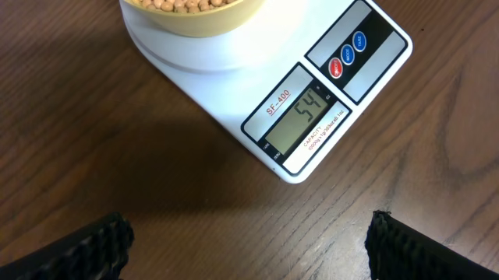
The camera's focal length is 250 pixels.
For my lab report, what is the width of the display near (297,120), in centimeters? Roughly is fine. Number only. 2
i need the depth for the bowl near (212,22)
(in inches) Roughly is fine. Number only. 6
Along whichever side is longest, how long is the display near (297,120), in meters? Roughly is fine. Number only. 0.05
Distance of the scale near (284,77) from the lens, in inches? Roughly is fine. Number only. 7
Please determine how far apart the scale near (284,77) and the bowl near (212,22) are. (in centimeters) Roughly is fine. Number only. 7
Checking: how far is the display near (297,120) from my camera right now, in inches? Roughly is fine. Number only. 7
